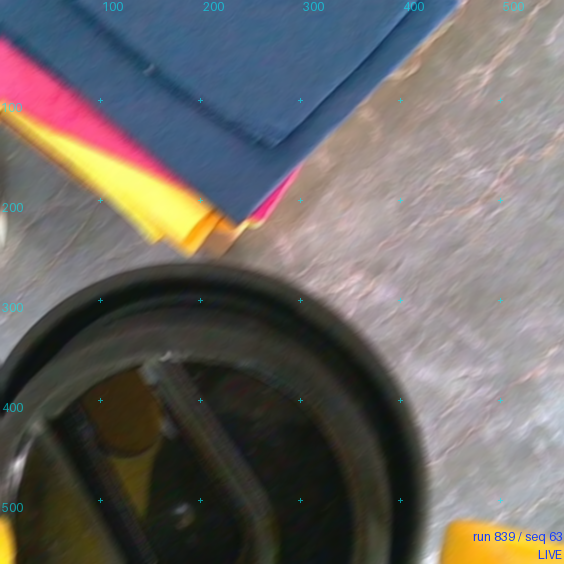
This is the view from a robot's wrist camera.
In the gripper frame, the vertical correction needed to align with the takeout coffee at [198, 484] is 8 millimeters up.
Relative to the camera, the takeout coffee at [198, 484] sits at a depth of 95 millimeters.
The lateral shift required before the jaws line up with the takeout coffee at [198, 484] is 5 millimeters left.
